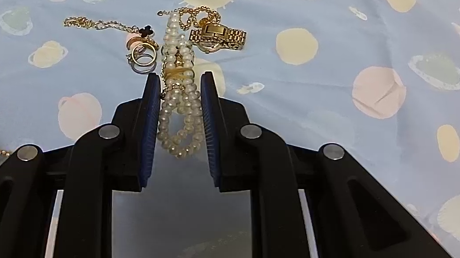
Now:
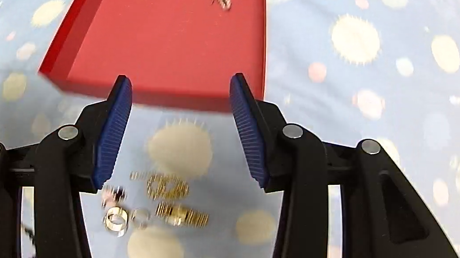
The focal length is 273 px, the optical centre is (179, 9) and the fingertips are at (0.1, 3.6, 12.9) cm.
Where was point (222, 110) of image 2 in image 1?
out of view
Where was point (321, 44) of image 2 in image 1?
out of view
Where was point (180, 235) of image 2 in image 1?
[219, 61]
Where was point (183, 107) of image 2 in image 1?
out of view
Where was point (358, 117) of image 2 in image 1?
out of view
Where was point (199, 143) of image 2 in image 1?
out of view
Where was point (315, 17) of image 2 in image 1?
out of view
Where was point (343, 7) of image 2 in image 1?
out of view
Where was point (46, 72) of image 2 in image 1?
out of view
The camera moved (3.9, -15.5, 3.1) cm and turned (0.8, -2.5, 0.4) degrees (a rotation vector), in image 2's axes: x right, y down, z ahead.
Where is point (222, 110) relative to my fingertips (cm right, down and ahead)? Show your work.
In image 1: out of view, so can't triangulate
Depth ≈ 23.9 cm
Right of the camera ≈ 4.0 cm
Down from the camera ≈ 9.3 cm
Offset = (right, down, depth) − fingertips = (4.0, 9.3, 23.9) − (0.1, 3.6, 12.9) = (3.9, 5.7, 11.0) cm
Is that point where the fingertips would close? no
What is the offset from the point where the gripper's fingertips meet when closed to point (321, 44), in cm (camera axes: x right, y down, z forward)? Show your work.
In image 1: out of view, so can't triangulate
Depth ≈ 27.3 cm
Right of the camera ≈ 15.8 cm
Down from the camera ≈ 3.9 cm
Offset = (right, down, depth) − fingertips = (15.8, 3.9, 27.3) − (0.1, 3.6, 12.9) = (15.7, 0.3, 14.4) cm
Is that point where the fingertips would close? no
